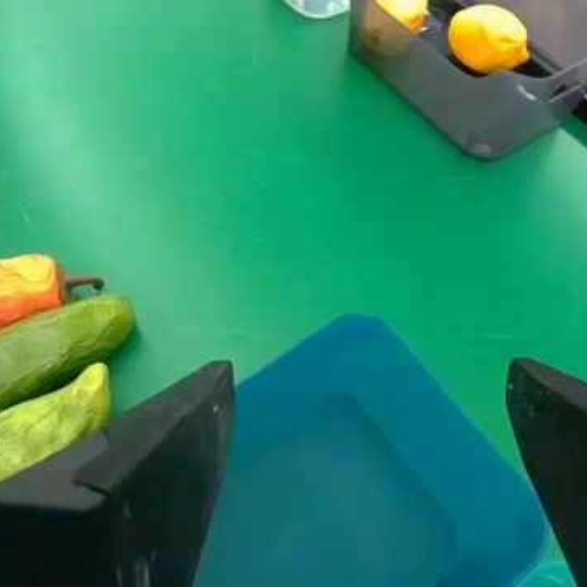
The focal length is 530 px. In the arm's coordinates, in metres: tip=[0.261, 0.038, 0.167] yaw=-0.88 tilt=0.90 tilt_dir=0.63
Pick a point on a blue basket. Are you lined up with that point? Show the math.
Blue basket: at (364, 473)
Spot straight below the gripper: (325, 515)
Gap right in the image ≈ 0.021 m
Gap up in the image ≈ 0.020 m
Image right, in the arm's axes = (cos(yaw), sin(yaw)) = (cos(-0.88), sin(-0.88)) = (0.637, -0.771)
Image up, in the arm's axes = (-sin(yaw), cos(yaw)) = (0.771, 0.637)
Move = gap right × image right + gap up × image up = 0.021 × (0.637, -0.771) + 0.020 × (0.771, 0.637) = (0.029, -0.003) m
Goal = tip + move = (0.261, 0.038) + (0.029, -0.003) = (0.290, 0.035) m
Distance to move = √(0.029² + (-0.003)²) = 0.029 m
Lined up (within 0.02 m)? 0.029 ≥ 0.02, so no
